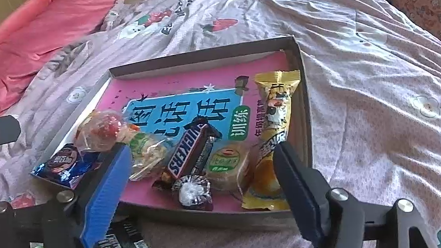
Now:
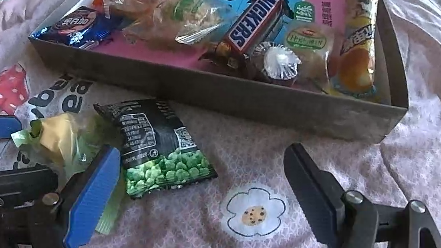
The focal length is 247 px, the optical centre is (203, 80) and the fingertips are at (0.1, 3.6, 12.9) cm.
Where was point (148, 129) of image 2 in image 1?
[116, 245]
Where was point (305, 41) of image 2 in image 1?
[223, 163]
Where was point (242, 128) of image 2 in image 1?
[188, 235]
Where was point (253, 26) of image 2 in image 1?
[184, 156]
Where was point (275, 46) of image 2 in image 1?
[193, 177]
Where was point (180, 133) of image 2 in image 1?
[139, 244]
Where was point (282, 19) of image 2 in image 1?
[209, 142]
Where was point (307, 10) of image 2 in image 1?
[243, 115]
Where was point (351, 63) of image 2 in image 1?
[261, 174]
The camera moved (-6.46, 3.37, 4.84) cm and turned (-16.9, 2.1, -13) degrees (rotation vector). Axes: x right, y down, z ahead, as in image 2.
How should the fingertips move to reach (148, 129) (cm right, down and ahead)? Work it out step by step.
Same point in image 1: (116, 245)
Lens distortion: too large to triangulate
Depth by eye ≈ 12.5 cm
Right of the camera = (x - centre x) * depth / focal length = (148 - 203) * 12.5 / 247 = -2.8 cm
Down from the camera = (y - centre y) * depth / focal length = (129 - 80) * 12.5 / 247 = 2.5 cm
Offset = (right, down, depth) - fingertips = (-2.8, 2.5, 12.5) - (0.1, 3.6, 12.9) = (-2.9, -1.1, -0.4) cm
Between the fingers? maybe
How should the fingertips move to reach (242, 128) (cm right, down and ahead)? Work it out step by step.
Same point in image 1: (188, 235)
Lens distortion: too large to triangulate
Depth by eye ≈ 14.9 cm
Right of the camera = (x - centre x) * depth / focal length = (242 - 203) * 14.9 / 247 = 2.4 cm
Down from the camera = (y - centre y) * depth / focal length = (128 - 80) * 14.9 / 247 = 2.9 cm
Offset = (right, down, depth) - fingertips = (2.4, 2.9, 14.9) - (0.1, 3.6, 12.9) = (2.3, -0.7, 2.0) cm
Between the fingers? no
